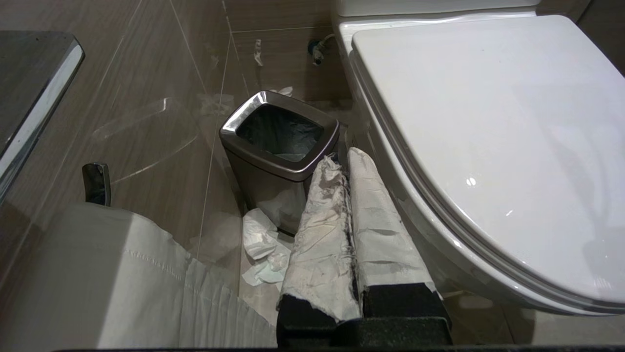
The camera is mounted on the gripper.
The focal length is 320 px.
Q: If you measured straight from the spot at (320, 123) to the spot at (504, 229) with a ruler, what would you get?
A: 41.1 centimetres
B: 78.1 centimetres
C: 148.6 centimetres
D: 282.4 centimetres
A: A
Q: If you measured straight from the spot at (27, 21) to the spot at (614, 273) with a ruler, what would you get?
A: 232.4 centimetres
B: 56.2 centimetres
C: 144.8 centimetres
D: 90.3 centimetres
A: B
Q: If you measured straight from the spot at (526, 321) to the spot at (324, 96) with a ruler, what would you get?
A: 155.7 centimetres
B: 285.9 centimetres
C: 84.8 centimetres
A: C
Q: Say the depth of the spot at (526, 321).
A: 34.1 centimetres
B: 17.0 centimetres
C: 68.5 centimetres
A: C
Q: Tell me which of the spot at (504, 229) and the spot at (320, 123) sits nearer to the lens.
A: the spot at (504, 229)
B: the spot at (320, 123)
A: A
